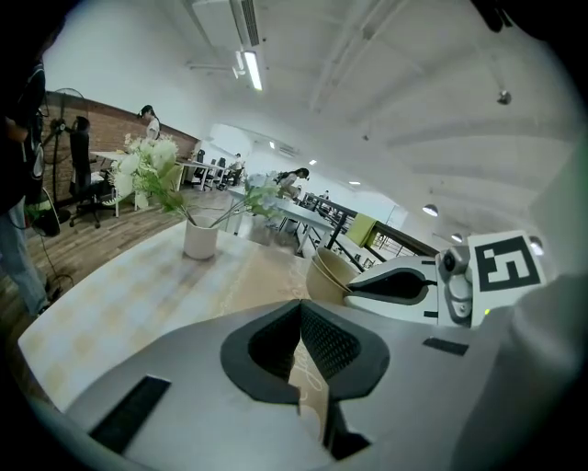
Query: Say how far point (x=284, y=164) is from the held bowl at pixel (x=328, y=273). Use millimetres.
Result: 5073
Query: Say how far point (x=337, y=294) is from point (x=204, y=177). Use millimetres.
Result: 4611
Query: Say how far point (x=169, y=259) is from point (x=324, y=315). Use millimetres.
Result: 358
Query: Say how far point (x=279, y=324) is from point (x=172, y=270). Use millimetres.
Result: 301
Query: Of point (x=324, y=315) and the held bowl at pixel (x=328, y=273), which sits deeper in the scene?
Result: held bowl at pixel (x=328, y=273)
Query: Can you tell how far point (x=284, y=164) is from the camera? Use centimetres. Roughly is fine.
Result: 455
